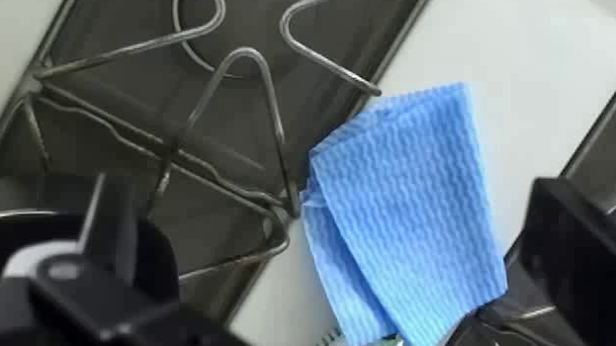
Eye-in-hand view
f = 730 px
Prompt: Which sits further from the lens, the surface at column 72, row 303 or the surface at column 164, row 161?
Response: The surface at column 164, row 161.

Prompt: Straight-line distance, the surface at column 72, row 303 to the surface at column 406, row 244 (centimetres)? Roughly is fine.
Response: About 47 cm.

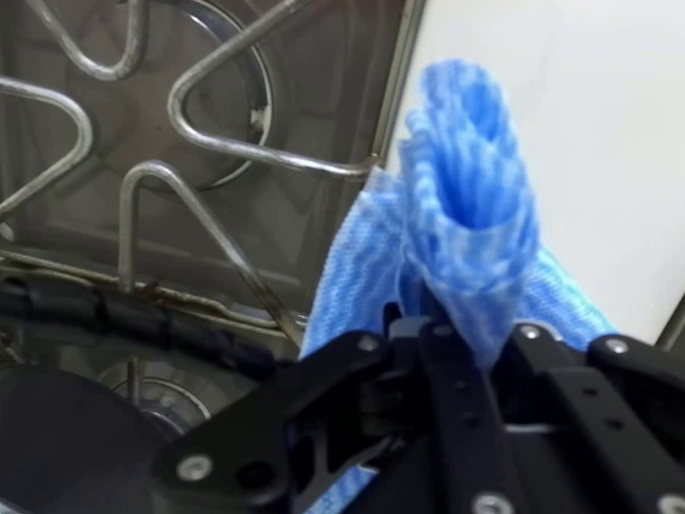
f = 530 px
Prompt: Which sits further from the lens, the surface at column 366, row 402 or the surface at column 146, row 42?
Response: The surface at column 146, row 42.

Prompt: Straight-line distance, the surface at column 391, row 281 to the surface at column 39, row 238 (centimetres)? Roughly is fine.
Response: About 24 cm.

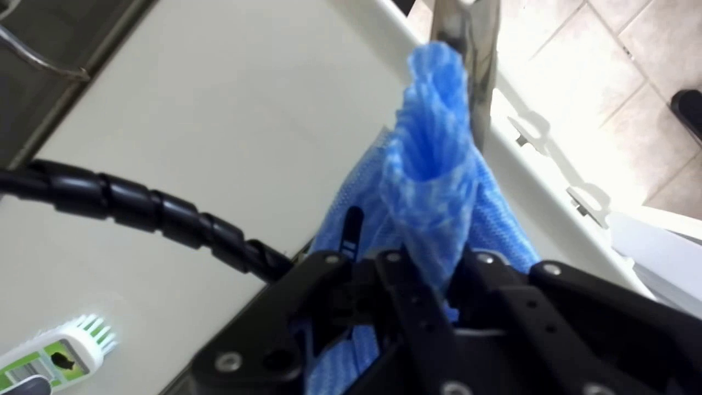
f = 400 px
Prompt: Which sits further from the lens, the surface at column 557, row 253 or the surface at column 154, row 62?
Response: The surface at column 557, row 253.

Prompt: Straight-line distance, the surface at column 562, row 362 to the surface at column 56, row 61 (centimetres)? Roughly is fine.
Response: About 31 cm.

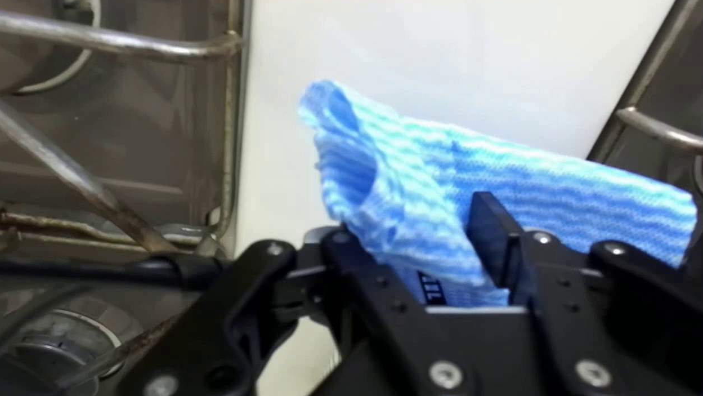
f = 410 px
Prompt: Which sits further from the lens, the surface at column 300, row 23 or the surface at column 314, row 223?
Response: The surface at column 314, row 223.

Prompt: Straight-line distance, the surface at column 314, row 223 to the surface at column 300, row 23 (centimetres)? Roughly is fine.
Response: About 10 cm.

